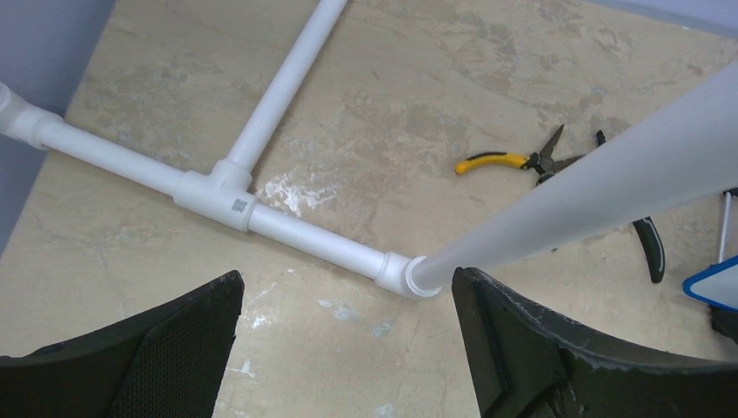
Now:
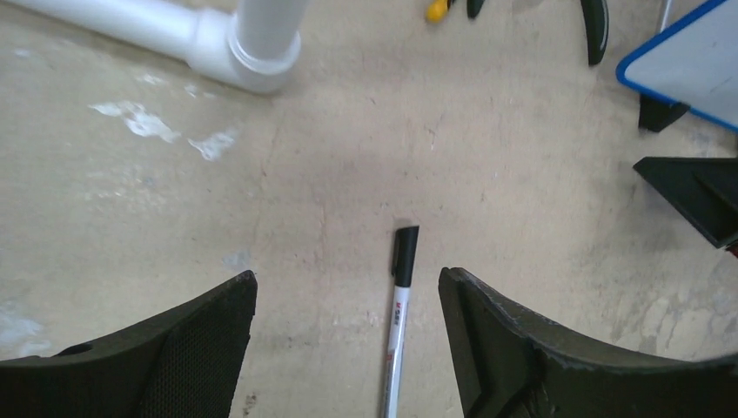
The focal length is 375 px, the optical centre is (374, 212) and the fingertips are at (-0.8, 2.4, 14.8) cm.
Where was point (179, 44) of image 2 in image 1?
[372, 270]
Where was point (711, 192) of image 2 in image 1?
out of view
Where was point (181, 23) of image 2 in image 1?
[377, 259]
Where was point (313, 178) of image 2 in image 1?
[439, 357]
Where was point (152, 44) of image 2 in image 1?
[356, 269]
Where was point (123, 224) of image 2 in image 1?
[320, 376]
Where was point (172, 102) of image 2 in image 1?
[359, 300]
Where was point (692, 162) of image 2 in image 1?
out of view
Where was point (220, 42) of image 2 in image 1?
[397, 272]
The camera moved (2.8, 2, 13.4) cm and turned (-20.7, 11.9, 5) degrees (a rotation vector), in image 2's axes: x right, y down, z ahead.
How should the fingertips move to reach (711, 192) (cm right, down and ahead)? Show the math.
Match in image 1: out of view, so can't triangulate
Depth by eye: about 25.4 cm
Right of the camera: about 23.1 cm
Down from the camera: about -1.3 cm
From the fingertips = (right, down, depth) - fingertips = (23.1, -1.3, 25.4) - (-0.8, 2.4, 14.8) = (23.9, -3.7, 10.6) cm
Would the fingertips close on that exact spot? no
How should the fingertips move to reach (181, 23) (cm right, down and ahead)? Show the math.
Match in image 1: (377, 259)
Lens distortion: small
Corrected for the turn = (377, 259) rotated by (20.7, -11.9, -5) degrees = (295, 124)
Parallax in x = 295 - 181 = 114 px
Pixels from centre = 295 - 374 = -79 px
Depth = (focal length * move right - pixels from centre * move ahead) / parallax = (375 * 2.8 - (-79) * 13.4) / 114 = (1050 - (-1058.6)) / 114 = 2108.6 / 114 = 18.5 cm
Right of the camera: about -9.7 cm
Down from the camera: about -9.5 cm
From the fingertips = (right, down, depth) - fingertips = (-9.7, -9.5, 18.5) - (-0.8, 2.4, 14.8) = (-8.9, -11.9, 3.7) cm
Would the fingertips close on that exact spot? no
